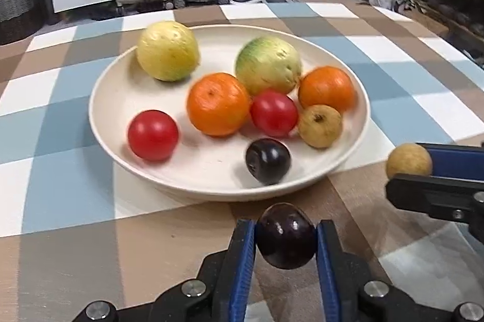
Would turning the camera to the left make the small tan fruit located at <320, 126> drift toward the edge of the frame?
Yes.
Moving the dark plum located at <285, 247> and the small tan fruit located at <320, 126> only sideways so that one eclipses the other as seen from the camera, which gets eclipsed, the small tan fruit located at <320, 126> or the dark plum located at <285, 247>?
The small tan fruit.
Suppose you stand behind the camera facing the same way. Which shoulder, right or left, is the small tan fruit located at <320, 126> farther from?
Left.
